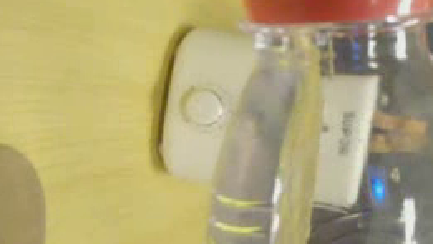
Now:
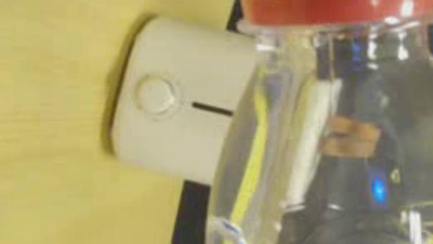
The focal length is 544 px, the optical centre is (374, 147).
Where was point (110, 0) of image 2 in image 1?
[148, 14]
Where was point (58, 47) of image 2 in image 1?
[103, 65]
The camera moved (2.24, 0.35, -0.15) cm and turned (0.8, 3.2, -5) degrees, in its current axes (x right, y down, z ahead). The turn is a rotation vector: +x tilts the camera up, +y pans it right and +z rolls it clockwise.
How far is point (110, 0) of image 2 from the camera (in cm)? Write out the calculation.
Match in image 1: (148, 14)
Lens distortion: too large to triangulate
Depth by eye ≈ 39.3 cm
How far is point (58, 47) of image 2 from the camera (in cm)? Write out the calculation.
Match in image 1: (103, 65)
Lens distortion: too large to triangulate
Depth by eye ≈ 34.1 cm
